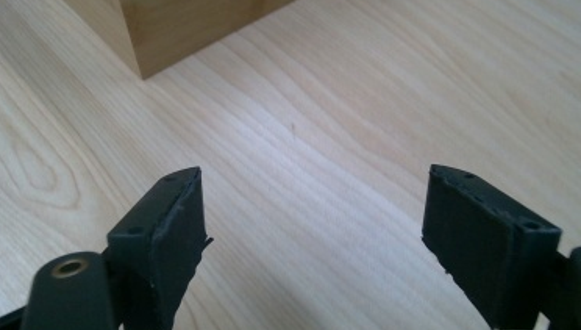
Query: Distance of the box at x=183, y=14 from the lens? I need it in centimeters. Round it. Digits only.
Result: 17
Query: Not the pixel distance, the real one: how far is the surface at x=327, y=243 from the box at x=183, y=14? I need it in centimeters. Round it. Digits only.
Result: 13
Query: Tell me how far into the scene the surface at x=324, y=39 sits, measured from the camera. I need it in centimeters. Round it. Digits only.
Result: 22
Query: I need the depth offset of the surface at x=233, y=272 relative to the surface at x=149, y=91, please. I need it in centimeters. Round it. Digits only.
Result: -3
